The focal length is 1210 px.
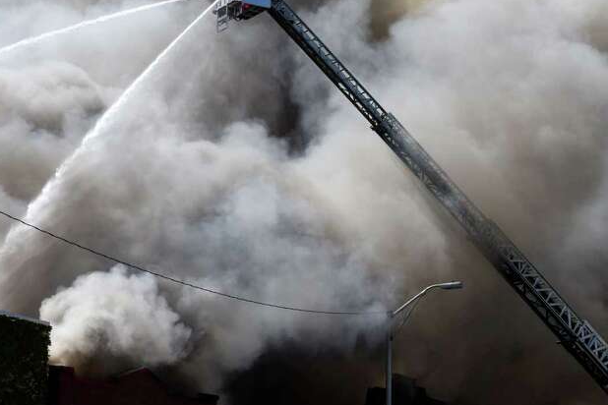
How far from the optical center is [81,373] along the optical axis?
31.1m

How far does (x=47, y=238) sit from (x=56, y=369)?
6.14m

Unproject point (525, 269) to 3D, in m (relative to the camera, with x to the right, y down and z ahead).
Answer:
(6.57, 2.00, 35.55)

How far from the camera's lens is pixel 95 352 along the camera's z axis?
31270 mm

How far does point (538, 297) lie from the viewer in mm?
35345

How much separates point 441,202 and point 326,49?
19.0ft

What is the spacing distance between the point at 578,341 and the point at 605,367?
41.7 inches

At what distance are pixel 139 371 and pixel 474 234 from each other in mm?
10766

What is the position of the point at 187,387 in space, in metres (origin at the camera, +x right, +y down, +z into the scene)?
(-3.30, 5.28, 34.81)

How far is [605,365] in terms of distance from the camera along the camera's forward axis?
34.6 metres

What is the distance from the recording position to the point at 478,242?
1413 inches

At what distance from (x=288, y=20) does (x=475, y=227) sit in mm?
8236

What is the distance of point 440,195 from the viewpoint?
3605cm

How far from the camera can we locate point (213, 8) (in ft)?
114

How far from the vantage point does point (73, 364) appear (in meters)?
30.9

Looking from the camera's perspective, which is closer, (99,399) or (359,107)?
(99,399)

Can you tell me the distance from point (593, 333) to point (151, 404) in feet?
42.0

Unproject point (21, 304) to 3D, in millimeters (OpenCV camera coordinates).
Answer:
(-7815, 2835, 34423)

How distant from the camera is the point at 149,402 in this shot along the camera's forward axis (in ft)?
105
